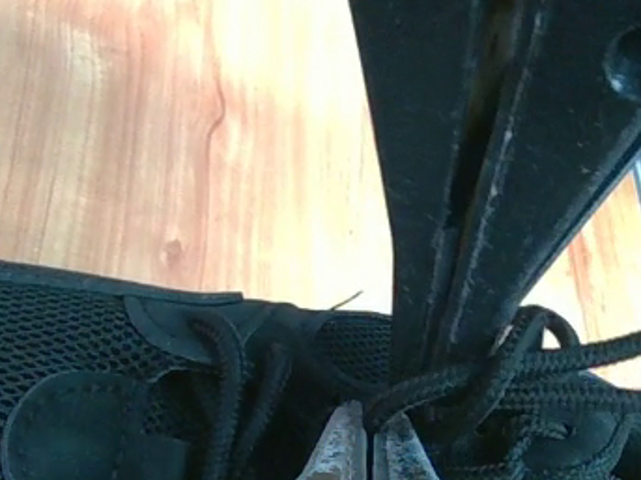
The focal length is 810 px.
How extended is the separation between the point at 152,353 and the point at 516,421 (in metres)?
0.066

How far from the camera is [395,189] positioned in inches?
4.52

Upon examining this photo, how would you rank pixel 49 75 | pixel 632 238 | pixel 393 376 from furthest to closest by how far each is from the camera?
pixel 632 238 > pixel 49 75 > pixel 393 376

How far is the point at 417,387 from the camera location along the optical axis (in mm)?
130

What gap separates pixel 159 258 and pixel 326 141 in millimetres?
92

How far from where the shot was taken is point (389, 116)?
0.356 ft

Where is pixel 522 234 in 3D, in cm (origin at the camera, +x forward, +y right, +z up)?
(11.0, 2.8, 0.1)

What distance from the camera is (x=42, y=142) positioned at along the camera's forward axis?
23.1cm

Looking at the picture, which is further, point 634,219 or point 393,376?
point 634,219

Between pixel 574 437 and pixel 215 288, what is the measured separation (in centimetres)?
12.3

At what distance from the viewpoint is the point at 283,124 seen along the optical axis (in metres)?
0.292

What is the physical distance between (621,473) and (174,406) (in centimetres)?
11.5

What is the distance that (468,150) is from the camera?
108 millimetres

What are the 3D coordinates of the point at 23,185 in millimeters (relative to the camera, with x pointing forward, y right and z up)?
(222, -78, 14)

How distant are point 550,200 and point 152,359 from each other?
0.070 meters

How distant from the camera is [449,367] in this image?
129 millimetres

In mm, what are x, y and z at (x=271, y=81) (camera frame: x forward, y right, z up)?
(299, -17, 56)

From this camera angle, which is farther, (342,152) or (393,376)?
(342,152)

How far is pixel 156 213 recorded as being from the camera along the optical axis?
0.243 metres

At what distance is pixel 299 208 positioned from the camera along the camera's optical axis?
278mm

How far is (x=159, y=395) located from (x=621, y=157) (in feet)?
0.263

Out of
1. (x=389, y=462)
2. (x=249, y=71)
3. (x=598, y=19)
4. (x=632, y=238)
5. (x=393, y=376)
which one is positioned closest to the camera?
(x=598, y=19)
